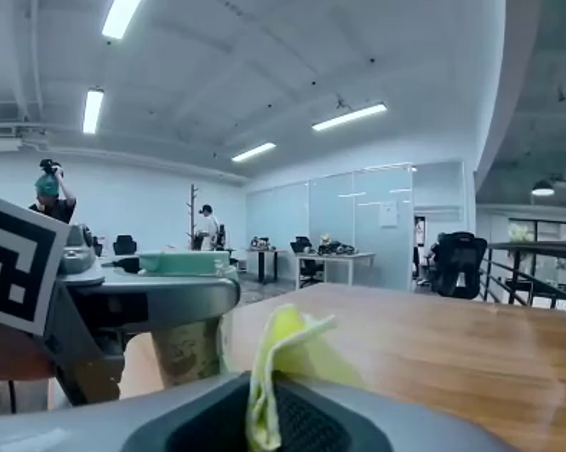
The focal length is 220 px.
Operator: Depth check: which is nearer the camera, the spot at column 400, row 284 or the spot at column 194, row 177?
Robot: spot at column 400, row 284
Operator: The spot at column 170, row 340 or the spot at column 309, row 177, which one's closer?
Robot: spot at column 170, row 340
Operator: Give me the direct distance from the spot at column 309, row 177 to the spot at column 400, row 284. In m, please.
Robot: 2.95
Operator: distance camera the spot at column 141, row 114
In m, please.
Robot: 3.94
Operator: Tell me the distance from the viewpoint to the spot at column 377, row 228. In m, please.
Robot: 3.99
